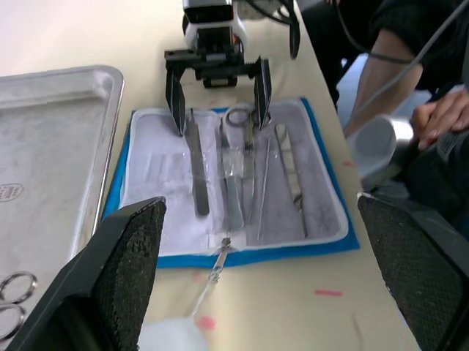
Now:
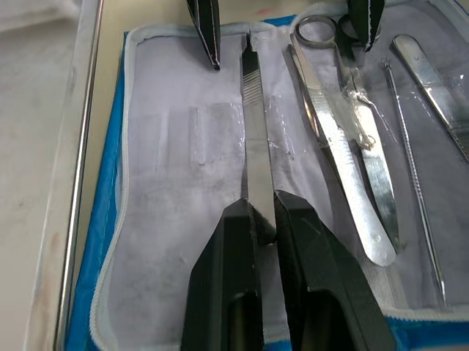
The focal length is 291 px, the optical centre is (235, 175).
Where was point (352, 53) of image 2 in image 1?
[253, 131]
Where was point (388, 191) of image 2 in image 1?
[250, 199]
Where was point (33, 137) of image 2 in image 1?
[76, 165]
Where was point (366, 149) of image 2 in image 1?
[246, 180]
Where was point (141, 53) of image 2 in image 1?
[140, 123]
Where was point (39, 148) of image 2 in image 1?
[80, 171]
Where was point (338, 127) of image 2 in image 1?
[235, 169]
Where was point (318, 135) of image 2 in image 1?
[225, 172]
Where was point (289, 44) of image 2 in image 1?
[220, 124]
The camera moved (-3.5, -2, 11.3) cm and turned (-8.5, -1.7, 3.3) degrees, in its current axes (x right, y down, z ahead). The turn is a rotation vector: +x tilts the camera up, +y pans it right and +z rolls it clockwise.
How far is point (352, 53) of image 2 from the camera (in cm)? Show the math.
In image 1: (253, 131)
Lens distortion: small
With the camera's turn undone = (253, 131) rotated by (8.5, 1.7, -3.3) degrees = (259, 84)
Parallax in x = 259 - 352 = -93 px
Pixels from centre = 259 - 235 = 24 px
Depth = (focal length * move right - pixels from centre * move ahead) / parallax = (291 * (-3.5) - 24 * 11.3) / (-93) = (-1018.5 - 271.2) / (-93) = -1289.7 / (-93) = 13.9 cm
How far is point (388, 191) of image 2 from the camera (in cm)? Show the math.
In image 1: (250, 199)
Lens distortion: small
With the camera's turn undone = (250, 199) rotated by (8.5, 1.7, -3.3) degrees = (259, 155)
Parallax in x = 259 - 388 = -129 px
Pixels from centre = 259 - 235 = 24 px
Depth = (focal length * move right - pixels from centre * move ahead) / parallax = (291 * (-3.5) - 24 * 11.3) / (-129) = (-1018.5 - 271.2) / (-129) = -1289.7 / (-129) = 10.0 cm
